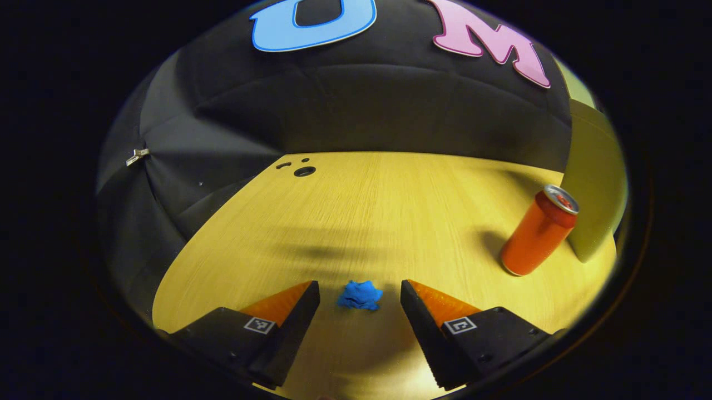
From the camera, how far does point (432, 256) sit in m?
0.185

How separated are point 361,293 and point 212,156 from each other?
0.574 metres

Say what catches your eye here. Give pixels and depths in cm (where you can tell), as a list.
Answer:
- pop can (539, 232)
- crumpled paper (359, 295): 14.9 cm

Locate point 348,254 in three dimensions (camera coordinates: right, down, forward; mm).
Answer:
(-10, 64, 198)

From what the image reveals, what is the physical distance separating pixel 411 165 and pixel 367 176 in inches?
4.56

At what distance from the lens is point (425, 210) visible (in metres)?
0.255

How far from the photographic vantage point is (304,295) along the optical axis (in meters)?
0.114

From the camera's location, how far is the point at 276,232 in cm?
23.3

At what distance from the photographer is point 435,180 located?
328 millimetres

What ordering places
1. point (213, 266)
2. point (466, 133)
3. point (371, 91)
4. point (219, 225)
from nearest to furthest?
point (213, 266) < point (219, 225) < point (371, 91) < point (466, 133)

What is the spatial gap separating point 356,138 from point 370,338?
435 mm

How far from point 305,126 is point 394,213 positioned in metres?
0.322

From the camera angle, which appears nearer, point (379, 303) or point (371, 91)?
point (379, 303)

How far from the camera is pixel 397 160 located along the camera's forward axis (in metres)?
0.409

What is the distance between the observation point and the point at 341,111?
1.136ft

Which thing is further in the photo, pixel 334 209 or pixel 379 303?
pixel 334 209

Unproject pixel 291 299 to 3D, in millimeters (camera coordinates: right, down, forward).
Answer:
(-47, 76, 105)

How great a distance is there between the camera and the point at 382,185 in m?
0.321
